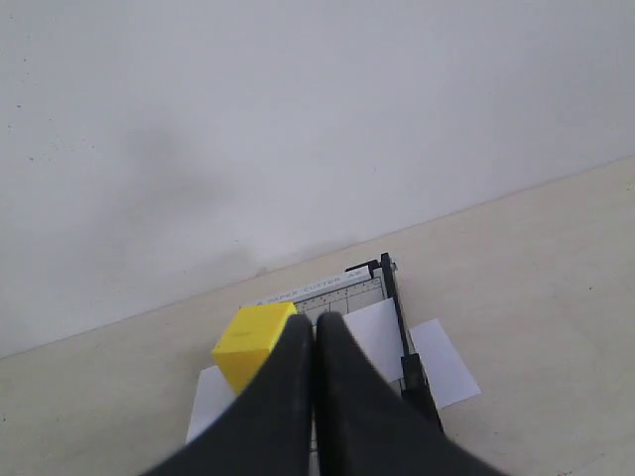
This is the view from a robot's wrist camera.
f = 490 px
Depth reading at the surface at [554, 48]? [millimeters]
576 mm

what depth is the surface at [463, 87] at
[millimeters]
600 mm

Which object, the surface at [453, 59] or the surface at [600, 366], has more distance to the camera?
the surface at [453, 59]

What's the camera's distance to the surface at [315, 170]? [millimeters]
658 mm

